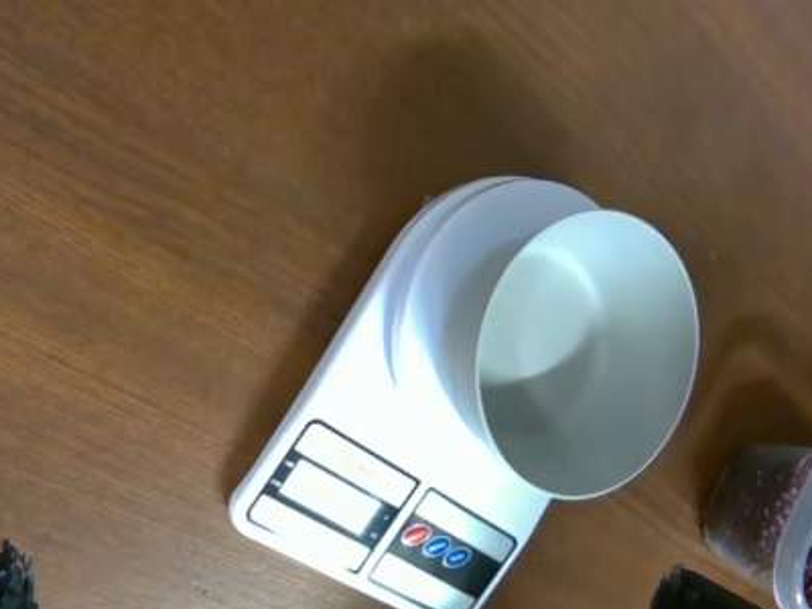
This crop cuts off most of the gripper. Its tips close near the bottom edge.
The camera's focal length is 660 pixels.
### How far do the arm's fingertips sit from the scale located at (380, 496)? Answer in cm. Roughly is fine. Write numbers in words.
Twenty-two centimetres

